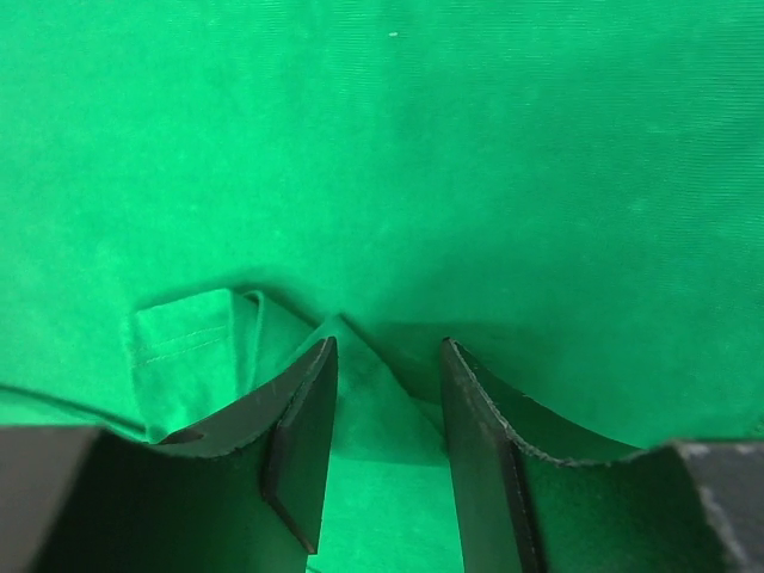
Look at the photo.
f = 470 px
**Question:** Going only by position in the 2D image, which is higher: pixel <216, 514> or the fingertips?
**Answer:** The fingertips.

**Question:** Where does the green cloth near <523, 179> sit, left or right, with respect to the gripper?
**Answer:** Right.

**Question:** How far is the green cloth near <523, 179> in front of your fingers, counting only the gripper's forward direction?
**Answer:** 0.022 m.

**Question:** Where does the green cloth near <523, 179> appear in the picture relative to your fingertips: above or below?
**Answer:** Above.

